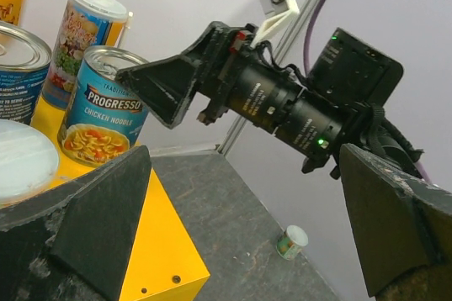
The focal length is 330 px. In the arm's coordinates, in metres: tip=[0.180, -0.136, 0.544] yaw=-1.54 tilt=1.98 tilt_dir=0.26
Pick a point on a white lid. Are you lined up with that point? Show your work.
White lid: pixel (16, 160)
Where the gripper would land if lowered vertically: below the picture
Offset right in the picture ≈ -0.116 m
Offset up in the picture ≈ 0.057 m
Picture right, in the arm's axes = (cos(yaw), sin(yaw)) = (cos(-1.54), sin(-1.54)) = (0.031, -1.000)
Picture up, in the arm's axes = (-sin(yaw), cos(yaw)) = (1.000, 0.031)
Move = offset right × picture right + offset up × picture up = -0.116 × (0.031, -1.000) + 0.057 × (1.000, 0.031) = (0.053, 0.118) m
New position = tip + move = (0.180, -0.136) + (0.053, 0.118) = (0.233, -0.018) m
Length of the move = √(0.053² + 0.118²) = 0.129 m
Lined up (within 0.02 m)? 0.129 ≥ 0.02, so no
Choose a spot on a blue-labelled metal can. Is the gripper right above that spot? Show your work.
Blue-labelled metal can: pixel (105, 116)
Where the gripper would land if lowered vertically: below the picture
Offset right in the picture ≈ -0.097 m
Offset up in the picture ≈ 0.174 m
Picture right, in the arm's axes = (cos(yaw), sin(yaw)) = (cos(-1.54), sin(-1.54)) = (0.031, -1.000)
Picture up, in the arm's axes = (-sin(yaw), cos(yaw)) = (1.000, 0.031)
Move = offset right × picture right + offset up × picture up = -0.097 × (0.031, -1.000) + 0.174 × (1.000, 0.031) = (0.171, 0.102) m
New position = tip + move = (0.180, -0.136) + (0.171, 0.102) = (0.351, -0.034) m
Length of the move = √(0.171² + 0.102²) = 0.199 m
Lined up (within 0.02 m)? 0.199 ≥ 0.02, so no
